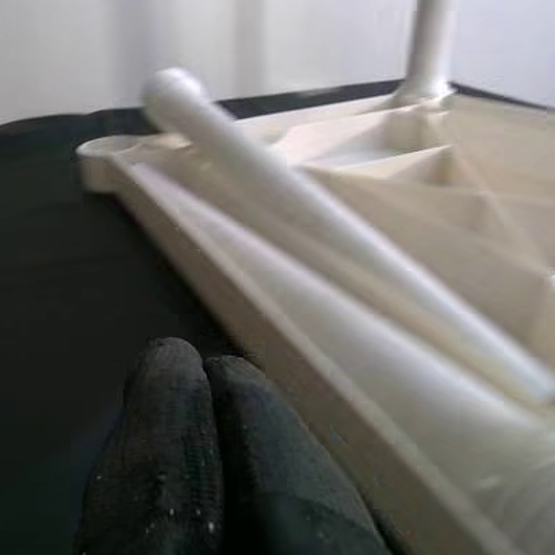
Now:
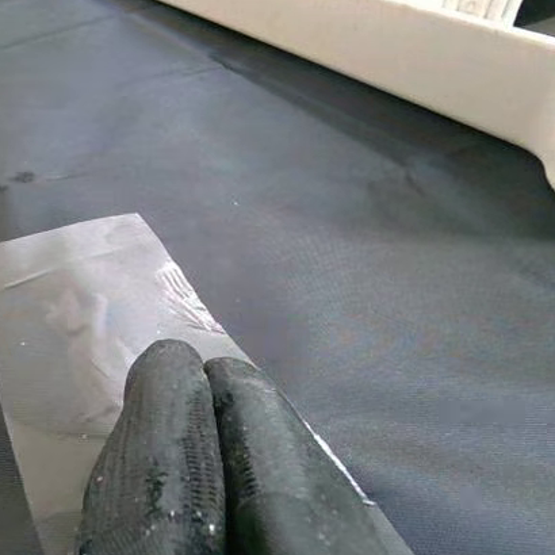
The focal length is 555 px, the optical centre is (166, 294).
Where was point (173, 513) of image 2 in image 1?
on the gripper
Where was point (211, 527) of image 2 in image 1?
on the gripper
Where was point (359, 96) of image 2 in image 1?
hidden
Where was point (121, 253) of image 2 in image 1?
out of view
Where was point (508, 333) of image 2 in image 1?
out of view
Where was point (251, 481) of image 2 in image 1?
on the gripper
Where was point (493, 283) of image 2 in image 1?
out of view
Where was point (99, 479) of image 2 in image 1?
on the gripper
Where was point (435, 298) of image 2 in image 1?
out of view
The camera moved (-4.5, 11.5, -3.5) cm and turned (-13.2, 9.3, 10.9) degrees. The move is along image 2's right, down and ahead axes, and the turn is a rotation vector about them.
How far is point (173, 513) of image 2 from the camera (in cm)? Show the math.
Match in image 1: it moves with the camera, so can't triangulate
Depth by eye ≈ 5.8 cm
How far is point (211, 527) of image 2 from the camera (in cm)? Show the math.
Match in image 1: it moves with the camera, so can't triangulate
Depth by eye ≈ 6.0 cm
